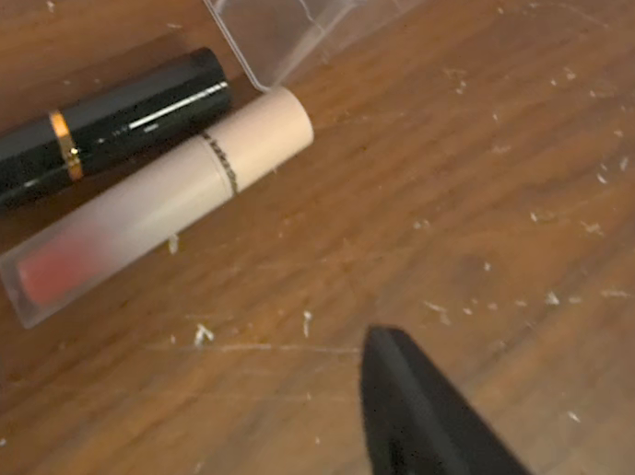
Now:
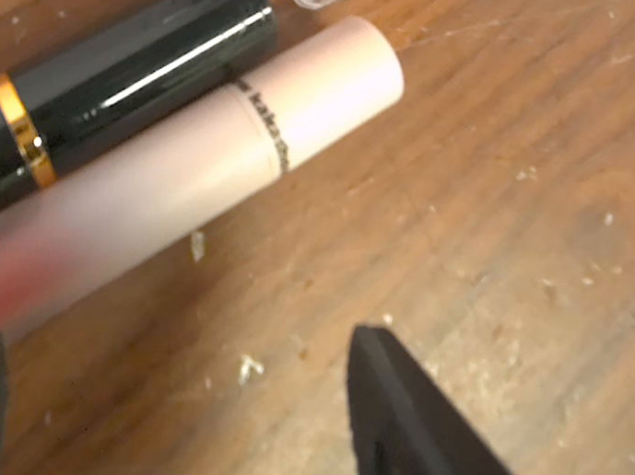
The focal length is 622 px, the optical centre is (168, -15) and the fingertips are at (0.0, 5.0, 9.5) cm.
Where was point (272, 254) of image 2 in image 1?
[225, 256]
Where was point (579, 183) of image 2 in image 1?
[463, 237]
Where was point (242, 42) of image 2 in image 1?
[205, 104]
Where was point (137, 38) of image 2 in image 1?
[139, 93]
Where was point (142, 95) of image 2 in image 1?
[140, 130]
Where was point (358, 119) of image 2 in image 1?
[281, 160]
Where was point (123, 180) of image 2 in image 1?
[128, 196]
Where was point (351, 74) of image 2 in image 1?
[277, 129]
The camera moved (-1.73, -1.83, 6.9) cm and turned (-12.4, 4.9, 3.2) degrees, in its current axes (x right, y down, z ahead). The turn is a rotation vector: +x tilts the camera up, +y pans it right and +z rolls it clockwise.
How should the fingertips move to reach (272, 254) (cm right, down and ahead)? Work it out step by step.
Match in image 1: (225, 256)
Lens distortion: small
Without the rotation = (225, 256) rotated by (12.4, -4.9, -3.2) degrees = (180, 105)
Shift in y = 105 - 254 = -149 px
Pixels from centre = 105 - (-15) = 120 px
Depth = (focal length * move down - pixels from centre * move ahead) / shift = (622 * (-1.83) - 120 * 6.9) / (-149) = (-1138.26 - 828) / (-149) = -1966.26 / (-149) = 13.2 cm
Right of the camera: about 2.2 cm
Down from the camera: about 5.3 cm
From the fingertips = (right, down, depth) - fingertips = (2.2, 5.3, 13.2) - (0.0, 5.0, 9.5) = (2.2, 0.3, 3.7) cm
Would closing now pinch that exact spot? no
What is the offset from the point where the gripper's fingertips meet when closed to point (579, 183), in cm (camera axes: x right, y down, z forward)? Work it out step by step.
Match in image 1: (463, 237)
Lens distortion: small
Without the rotation = (463, 237) rotated by (12.4, -4.9, -3.2) degrees = (394, 71)
Shift in x = 394 - 579 = -185 px
Pixels from centre = 394 - 168 = 226 px
Depth = (focal length * move right - pixels from centre * move ahead) / shift = (622 * (-1.73) - 226 * 6.9) / (-185) = (-1076.06 - 1559.4) / (-185) = -2635.46 / (-185) = 14.2 cm
Right of the camera: about 9.3 cm
Down from the camera: about 4.2 cm
From the fingertips = (right, down, depth) - fingertips = (9.3, 4.2, 14.2) - (0.0, 5.0, 9.5) = (9.3, -0.8, 4.7) cm
Would closing now pinch that exact spot? no
